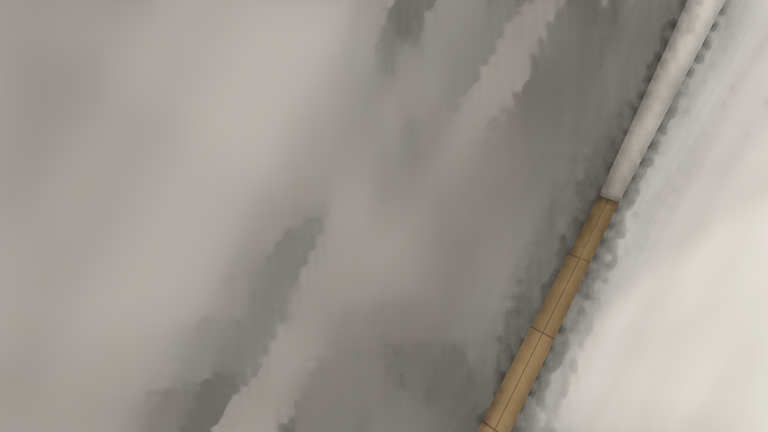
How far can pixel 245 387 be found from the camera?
9.3 centimetres

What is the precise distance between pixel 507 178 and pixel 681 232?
0.12m

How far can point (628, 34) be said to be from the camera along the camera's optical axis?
0.40 meters

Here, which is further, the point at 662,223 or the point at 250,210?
the point at 662,223

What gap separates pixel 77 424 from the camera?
6.0 centimetres

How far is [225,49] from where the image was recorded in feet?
0.18

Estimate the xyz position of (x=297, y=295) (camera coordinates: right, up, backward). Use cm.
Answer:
(-2.3, -2.1, -9.5)

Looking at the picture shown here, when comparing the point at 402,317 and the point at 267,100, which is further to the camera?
the point at 402,317

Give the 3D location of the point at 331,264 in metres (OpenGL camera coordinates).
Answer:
(-0.015, -0.014, -0.103)

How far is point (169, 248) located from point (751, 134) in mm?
259

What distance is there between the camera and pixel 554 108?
0.25 metres

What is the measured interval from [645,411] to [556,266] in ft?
3.93

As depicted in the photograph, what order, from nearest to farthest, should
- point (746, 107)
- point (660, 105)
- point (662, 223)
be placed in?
point (746, 107), point (662, 223), point (660, 105)

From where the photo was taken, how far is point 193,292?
0.07 metres

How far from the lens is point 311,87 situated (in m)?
0.07

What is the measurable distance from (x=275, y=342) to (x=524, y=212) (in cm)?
27.5

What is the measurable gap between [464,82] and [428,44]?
0.03 m

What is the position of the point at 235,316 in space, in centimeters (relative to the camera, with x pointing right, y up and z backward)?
(-3.4, -2.3, -8.0)

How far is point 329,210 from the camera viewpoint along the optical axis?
92 mm

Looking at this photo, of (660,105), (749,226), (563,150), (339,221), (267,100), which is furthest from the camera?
(660,105)

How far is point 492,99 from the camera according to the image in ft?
0.50

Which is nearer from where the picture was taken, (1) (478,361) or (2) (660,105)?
(1) (478,361)
